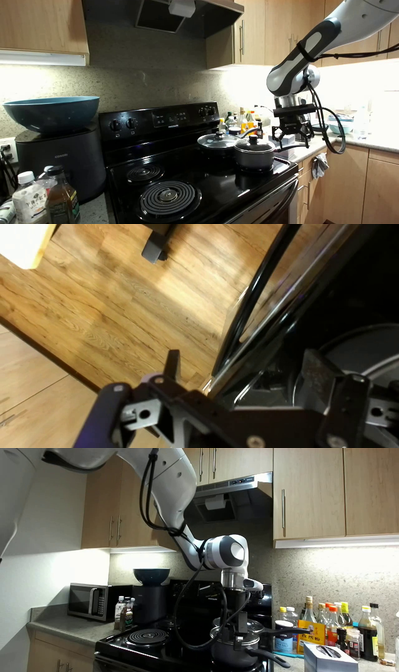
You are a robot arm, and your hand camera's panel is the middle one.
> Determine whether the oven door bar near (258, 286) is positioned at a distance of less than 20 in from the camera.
yes
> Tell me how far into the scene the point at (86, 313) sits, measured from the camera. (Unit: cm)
Its depth is about 129.0 cm.
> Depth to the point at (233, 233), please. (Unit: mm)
Roughly 1075 mm.
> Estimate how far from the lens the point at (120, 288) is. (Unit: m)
Roughly 1.224 m.
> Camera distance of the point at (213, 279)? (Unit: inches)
Estimated at 44.9 in.
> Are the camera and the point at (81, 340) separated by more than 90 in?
no
